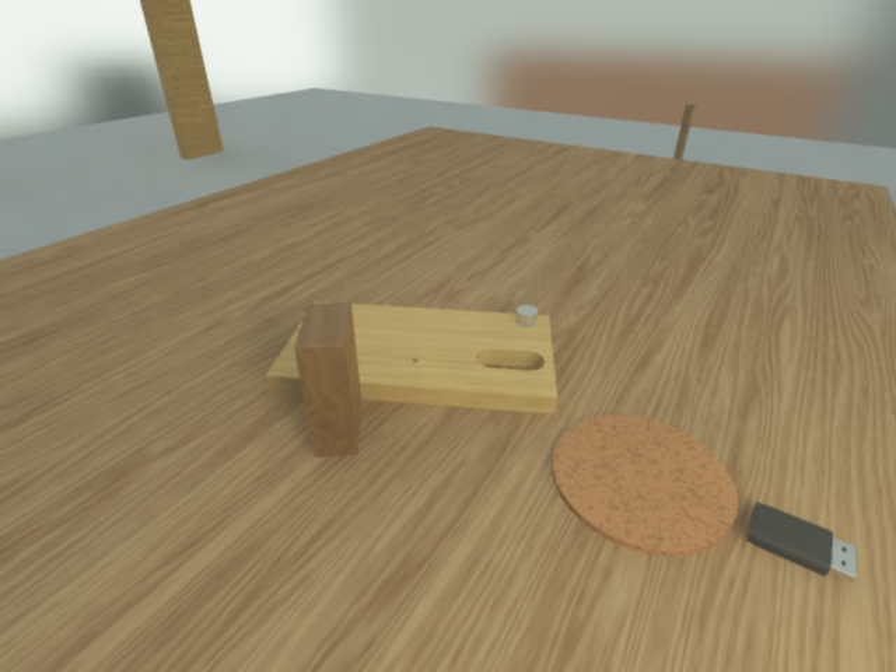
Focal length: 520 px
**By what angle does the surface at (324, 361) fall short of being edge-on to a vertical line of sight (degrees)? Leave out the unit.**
0

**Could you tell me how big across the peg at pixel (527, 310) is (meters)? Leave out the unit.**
0.016

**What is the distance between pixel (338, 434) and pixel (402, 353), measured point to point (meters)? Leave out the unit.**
0.092

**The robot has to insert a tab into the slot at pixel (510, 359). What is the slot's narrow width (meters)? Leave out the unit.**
0.024

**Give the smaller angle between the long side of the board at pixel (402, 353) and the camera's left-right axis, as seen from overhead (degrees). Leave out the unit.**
6

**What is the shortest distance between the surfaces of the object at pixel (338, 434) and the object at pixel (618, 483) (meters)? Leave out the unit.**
0.113

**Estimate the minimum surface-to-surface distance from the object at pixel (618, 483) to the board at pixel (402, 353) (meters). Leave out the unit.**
0.018

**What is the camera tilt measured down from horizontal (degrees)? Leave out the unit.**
33

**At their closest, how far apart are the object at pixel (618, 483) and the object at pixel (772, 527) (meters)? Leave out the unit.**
0.007

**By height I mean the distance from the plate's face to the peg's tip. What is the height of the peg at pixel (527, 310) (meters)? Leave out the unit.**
0.011

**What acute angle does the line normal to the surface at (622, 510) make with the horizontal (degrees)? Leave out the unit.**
90

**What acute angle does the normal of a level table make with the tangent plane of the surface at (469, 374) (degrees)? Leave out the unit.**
90

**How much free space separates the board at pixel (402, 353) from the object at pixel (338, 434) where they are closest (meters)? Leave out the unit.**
0.006

